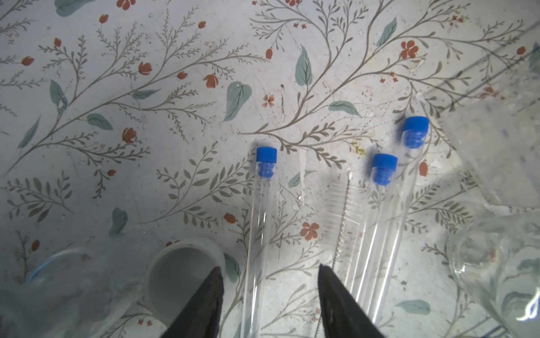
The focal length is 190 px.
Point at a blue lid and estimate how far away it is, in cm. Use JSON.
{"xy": [267, 153], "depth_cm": 14.1}
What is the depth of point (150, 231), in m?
0.146
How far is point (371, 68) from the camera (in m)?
0.157
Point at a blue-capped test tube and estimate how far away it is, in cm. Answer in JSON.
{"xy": [387, 237], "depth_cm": 14.7}
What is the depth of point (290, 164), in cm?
15.1
